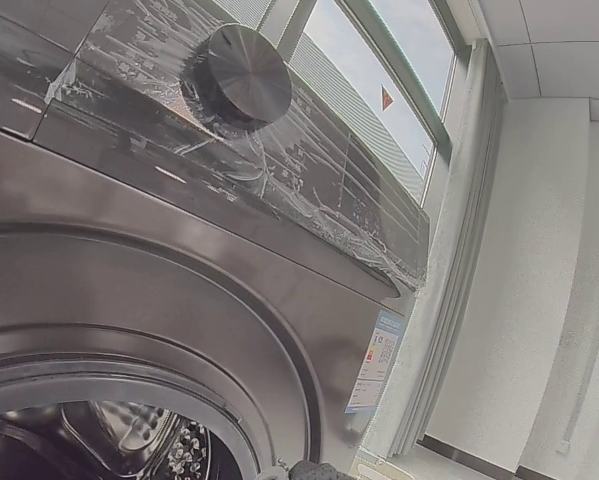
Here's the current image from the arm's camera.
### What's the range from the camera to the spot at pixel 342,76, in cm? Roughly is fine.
About 141 centimeters.

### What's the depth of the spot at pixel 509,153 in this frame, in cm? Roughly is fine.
About 242 centimeters.

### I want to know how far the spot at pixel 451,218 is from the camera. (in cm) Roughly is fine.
About 191 centimeters.

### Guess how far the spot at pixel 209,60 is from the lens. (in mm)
About 160 millimeters.

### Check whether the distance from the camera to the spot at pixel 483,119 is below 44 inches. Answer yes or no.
No.

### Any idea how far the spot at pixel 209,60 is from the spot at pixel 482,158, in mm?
About 2431 millimeters.

